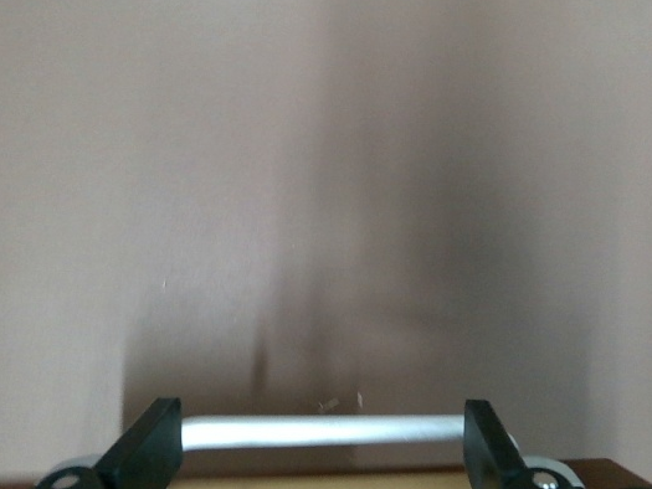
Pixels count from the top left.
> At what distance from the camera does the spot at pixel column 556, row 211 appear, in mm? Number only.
383
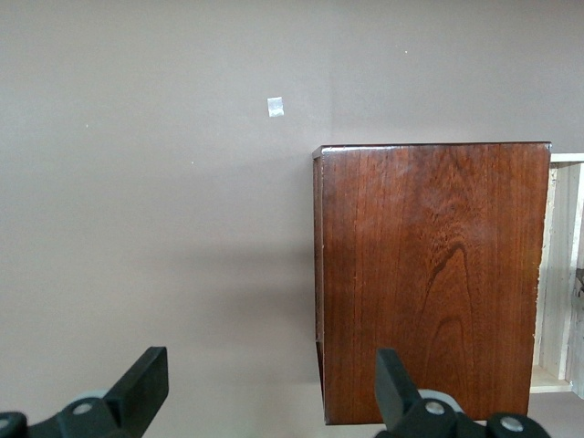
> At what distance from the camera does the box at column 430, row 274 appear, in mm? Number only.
410
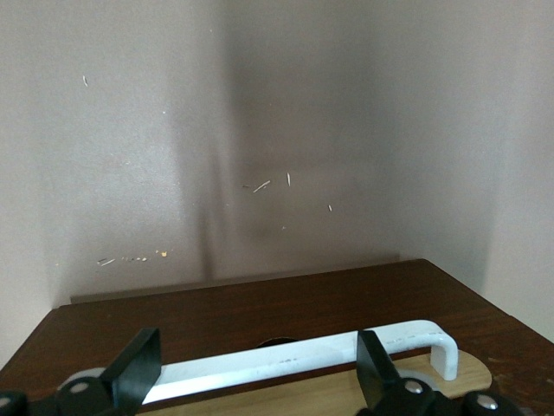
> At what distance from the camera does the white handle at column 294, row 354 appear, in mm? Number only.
152
